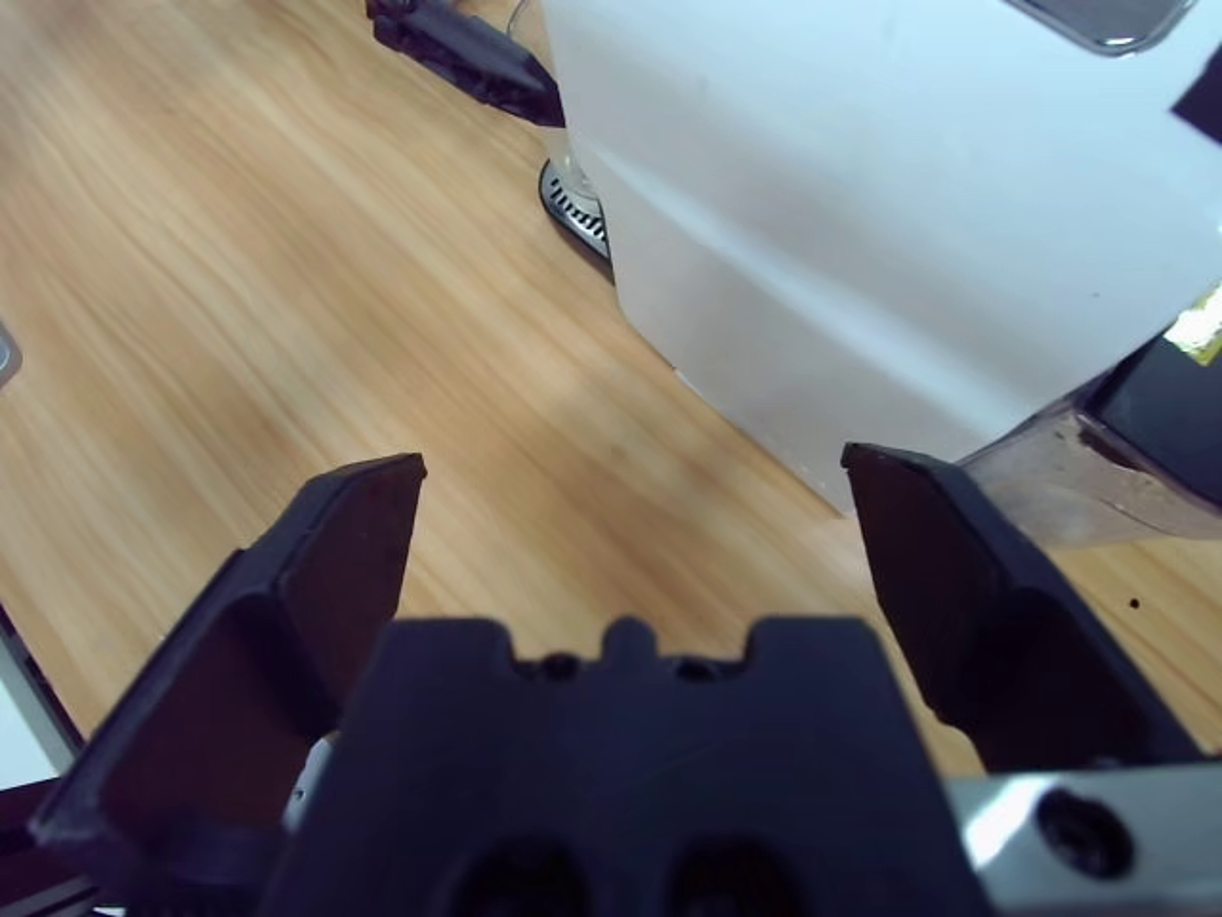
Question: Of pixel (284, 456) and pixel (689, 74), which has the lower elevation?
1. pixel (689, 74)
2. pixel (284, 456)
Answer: 2

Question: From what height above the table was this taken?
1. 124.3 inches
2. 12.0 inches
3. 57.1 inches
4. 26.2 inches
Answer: 2

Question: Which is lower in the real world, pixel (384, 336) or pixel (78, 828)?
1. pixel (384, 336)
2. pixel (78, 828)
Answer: 1

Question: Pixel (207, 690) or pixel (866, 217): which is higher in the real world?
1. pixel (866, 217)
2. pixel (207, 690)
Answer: 2

